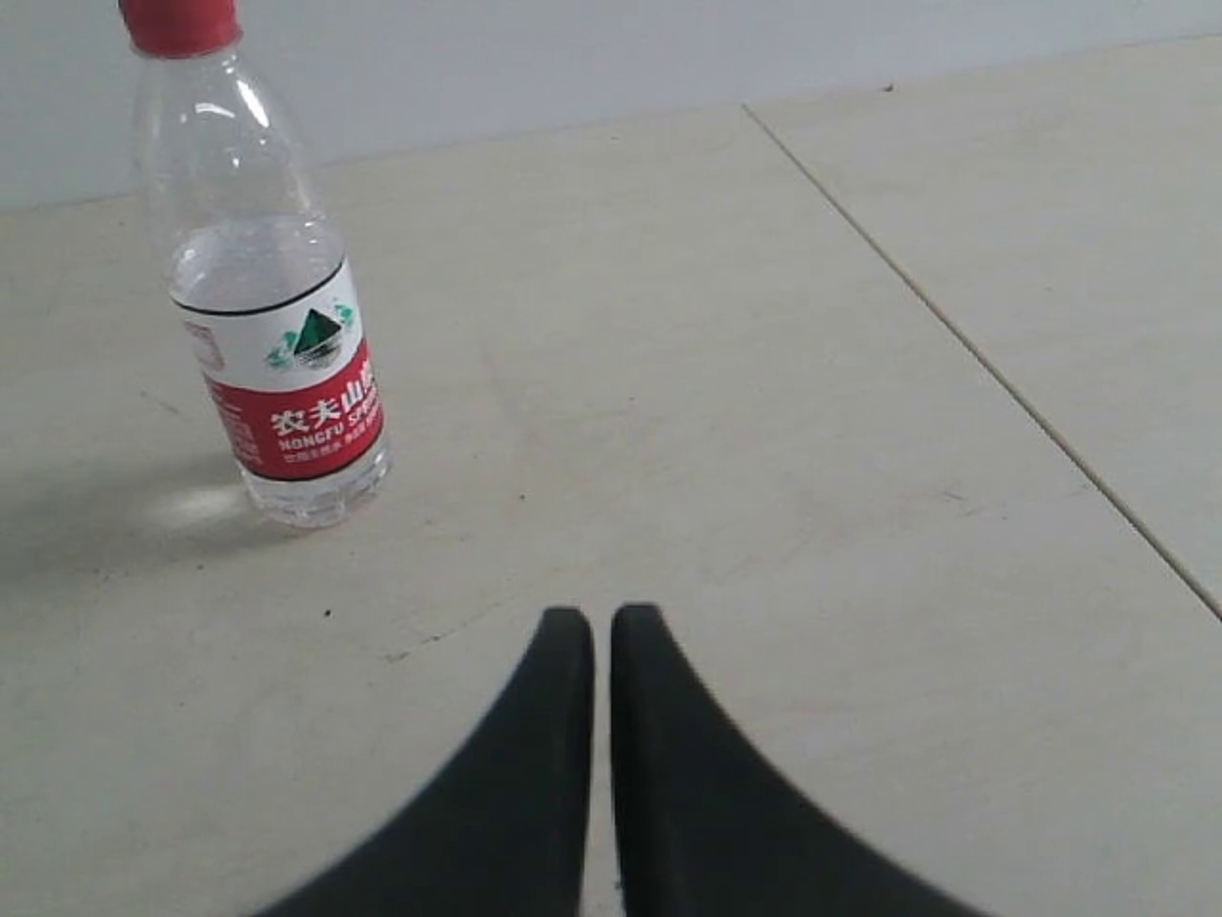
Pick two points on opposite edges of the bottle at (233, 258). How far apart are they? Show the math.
Real span: about 6.0 cm
Opposite edges: (169, 284), (330, 220)
Span in pixels = sqrt((330 - 169)^2 + (284 - 220)^2) = 173 px
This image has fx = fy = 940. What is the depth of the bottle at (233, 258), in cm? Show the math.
Depth = focal length * real span / span in pixels = 940 * 6.0 / 173 = 32.6 cm
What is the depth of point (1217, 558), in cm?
41.2
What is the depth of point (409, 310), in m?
0.534
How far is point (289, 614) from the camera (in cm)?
39.0
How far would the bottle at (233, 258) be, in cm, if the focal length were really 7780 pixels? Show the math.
Depth = focal length * real span / span in pixels = 7780 * 6.0 / 173 = 269.8 cm
